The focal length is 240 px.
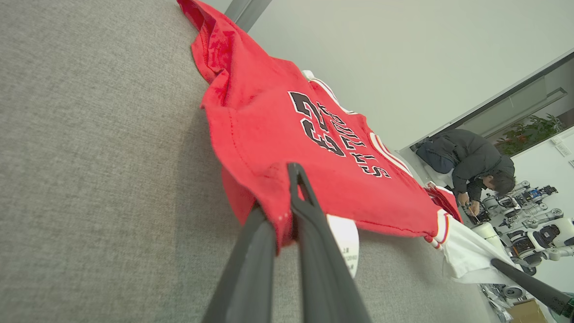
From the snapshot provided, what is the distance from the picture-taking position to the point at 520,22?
2.484ft

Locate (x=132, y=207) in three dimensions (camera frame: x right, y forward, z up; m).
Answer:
(-0.082, 0.123, -0.024)

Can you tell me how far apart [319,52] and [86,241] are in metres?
0.73

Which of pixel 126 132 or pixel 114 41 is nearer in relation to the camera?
pixel 126 132

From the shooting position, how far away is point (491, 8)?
27.44 inches

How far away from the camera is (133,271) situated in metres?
0.11

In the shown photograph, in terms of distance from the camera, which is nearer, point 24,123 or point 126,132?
point 24,123

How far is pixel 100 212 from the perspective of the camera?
11.2 cm

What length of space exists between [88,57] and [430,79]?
101.0 cm

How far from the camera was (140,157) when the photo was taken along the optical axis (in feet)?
0.46

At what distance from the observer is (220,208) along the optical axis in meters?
0.16

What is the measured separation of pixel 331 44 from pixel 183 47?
0.57 meters

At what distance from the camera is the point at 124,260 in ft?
0.36

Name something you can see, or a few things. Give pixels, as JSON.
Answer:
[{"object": "person", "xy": [468, 161]}]

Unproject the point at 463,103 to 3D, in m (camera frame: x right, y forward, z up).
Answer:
(0.756, 1.012, 0.251)

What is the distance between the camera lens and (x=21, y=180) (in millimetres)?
97

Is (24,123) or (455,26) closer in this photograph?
(24,123)

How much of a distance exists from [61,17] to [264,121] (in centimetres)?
15.8
